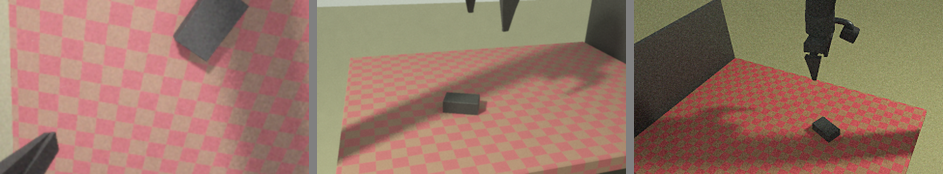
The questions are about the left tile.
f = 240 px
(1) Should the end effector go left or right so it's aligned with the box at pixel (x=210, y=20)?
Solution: My answer: right.
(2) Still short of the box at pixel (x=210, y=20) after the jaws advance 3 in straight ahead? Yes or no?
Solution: yes
